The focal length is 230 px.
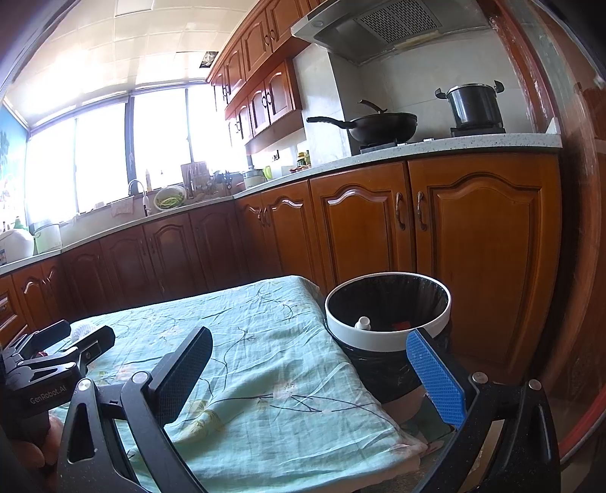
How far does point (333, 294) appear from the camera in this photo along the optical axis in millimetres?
382

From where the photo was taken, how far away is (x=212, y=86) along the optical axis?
71.45 inches

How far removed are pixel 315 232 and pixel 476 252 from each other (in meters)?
0.657

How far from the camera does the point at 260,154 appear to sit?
2.215 metres

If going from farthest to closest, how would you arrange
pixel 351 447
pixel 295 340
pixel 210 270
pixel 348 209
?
pixel 210 270, pixel 348 209, pixel 295 340, pixel 351 447

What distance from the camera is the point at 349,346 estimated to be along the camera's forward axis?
28.5cm

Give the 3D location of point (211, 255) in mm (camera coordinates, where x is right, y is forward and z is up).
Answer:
(-689, 1576, 32)

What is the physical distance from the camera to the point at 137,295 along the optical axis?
1.265m

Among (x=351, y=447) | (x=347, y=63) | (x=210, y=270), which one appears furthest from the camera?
(x=210, y=270)

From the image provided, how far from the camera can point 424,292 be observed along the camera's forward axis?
1.247 feet

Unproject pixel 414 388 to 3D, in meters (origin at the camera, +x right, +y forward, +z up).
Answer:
(0.148, 0.266, -0.178)

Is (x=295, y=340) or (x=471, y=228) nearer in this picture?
(x=295, y=340)

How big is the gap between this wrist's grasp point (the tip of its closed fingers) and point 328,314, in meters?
0.197

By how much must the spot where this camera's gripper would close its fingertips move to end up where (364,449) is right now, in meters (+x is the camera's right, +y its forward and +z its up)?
(0.045, 0.011, -0.118)

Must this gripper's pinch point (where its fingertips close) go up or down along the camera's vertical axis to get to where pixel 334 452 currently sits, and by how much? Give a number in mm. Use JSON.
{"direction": "down", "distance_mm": 122}

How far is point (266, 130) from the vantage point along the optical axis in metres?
1.581

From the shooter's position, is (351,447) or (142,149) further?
(142,149)

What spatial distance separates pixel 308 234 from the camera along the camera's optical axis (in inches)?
41.26

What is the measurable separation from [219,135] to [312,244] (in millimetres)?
1877

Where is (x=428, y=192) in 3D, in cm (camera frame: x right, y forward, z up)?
(33.1, 55.9, 18.4)

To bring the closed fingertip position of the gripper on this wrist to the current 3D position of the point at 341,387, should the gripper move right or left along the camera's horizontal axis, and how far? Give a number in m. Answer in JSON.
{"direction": "right", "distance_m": 0.034}

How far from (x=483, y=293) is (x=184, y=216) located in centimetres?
166.7

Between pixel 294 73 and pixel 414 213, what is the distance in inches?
49.33

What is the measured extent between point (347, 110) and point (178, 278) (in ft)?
4.873

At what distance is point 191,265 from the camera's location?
4.895ft

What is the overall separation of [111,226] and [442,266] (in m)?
2.249

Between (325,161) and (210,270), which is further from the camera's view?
(210,270)
